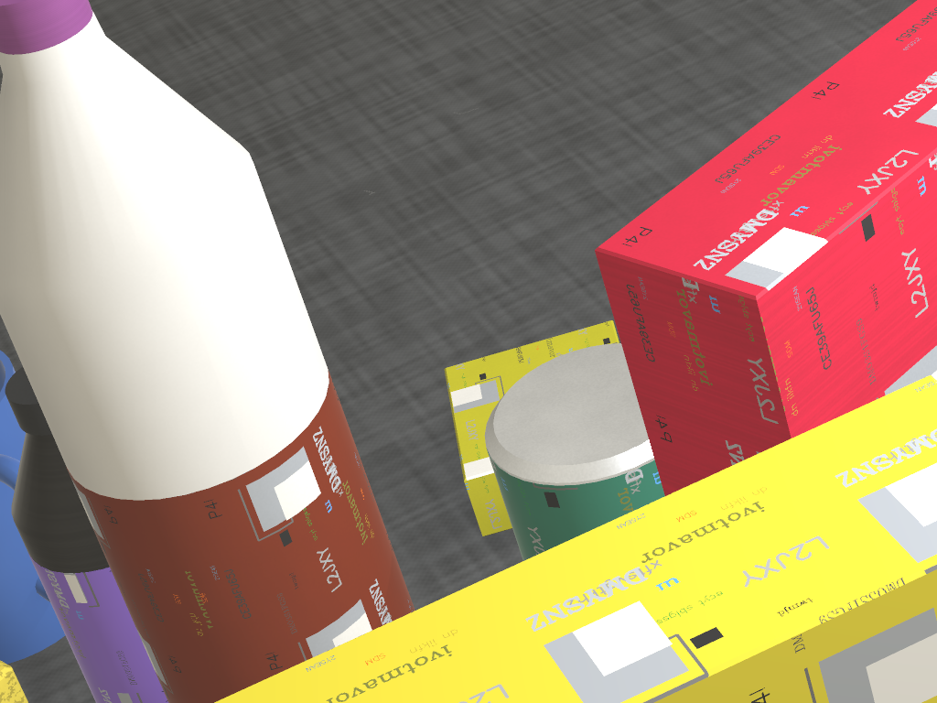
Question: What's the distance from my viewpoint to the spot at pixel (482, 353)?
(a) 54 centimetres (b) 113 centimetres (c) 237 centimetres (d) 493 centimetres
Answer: b

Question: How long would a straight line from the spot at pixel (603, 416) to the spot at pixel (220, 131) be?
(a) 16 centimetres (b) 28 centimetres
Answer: a

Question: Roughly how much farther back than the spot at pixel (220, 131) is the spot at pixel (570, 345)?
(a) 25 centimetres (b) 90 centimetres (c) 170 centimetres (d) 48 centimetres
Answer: a

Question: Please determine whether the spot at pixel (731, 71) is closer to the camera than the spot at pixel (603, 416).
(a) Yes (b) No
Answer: b

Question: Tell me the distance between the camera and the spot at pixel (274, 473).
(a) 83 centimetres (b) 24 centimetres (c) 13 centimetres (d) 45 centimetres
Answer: a

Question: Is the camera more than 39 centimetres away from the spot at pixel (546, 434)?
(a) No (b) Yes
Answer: b

